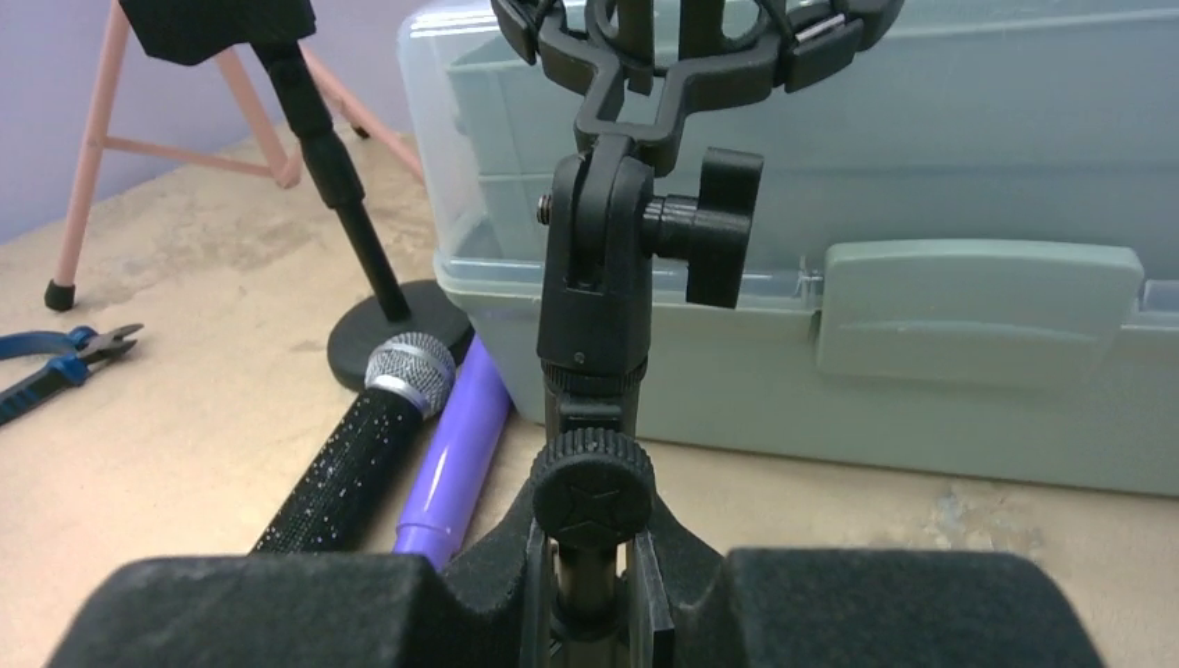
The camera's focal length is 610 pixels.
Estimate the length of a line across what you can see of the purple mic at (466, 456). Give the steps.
Physical size ≈ 3.1 cm
Edge pixels: (431, 442), (488, 465)
Size in the image = sqrt((488 - 431)^2 + (465 - 442)^2) = 61 px
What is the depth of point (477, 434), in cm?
30.9
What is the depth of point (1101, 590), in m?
0.236
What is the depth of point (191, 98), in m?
0.815
